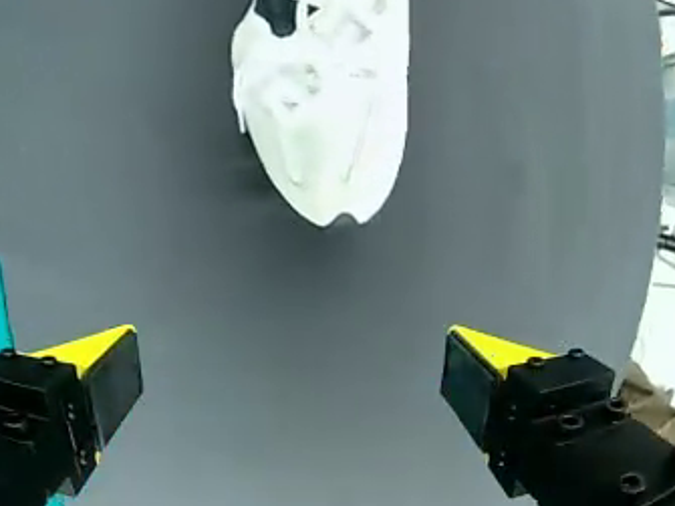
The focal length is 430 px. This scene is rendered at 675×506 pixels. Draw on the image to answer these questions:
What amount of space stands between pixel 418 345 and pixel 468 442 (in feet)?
0.495

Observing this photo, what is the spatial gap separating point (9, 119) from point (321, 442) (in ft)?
1.208

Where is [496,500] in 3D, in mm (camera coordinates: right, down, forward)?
(207, 325, 453)

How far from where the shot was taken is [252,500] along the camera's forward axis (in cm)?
36.6

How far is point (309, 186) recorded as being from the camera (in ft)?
0.795

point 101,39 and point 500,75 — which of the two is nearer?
point 101,39

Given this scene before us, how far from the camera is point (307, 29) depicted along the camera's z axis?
0.203 m

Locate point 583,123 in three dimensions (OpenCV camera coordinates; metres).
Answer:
(0.232, -0.107, 0.337)

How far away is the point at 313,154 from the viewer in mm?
232

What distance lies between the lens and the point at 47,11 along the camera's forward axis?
8.55 inches

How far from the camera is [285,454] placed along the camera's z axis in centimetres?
35.5

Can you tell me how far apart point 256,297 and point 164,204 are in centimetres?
9.4

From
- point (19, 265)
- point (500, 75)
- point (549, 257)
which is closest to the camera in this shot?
point (19, 265)

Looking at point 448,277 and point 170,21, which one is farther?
point 448,277

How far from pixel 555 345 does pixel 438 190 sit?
222mm

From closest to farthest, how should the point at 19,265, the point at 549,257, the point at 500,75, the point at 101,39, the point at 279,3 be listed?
the point at 279,3, the point at 101,39, the point at 19,265, the point at 500,75, the point at 549,257

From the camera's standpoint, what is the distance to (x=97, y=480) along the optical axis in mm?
329

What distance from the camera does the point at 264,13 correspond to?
21.5 cm

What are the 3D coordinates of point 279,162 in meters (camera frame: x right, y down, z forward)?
(-0.034, -0.052, 0.242)

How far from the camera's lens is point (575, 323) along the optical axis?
39.3 centimetres

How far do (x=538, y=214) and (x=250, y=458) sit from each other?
1.085 ft

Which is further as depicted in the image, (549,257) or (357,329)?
(549,257)

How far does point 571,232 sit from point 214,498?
0.420 metres
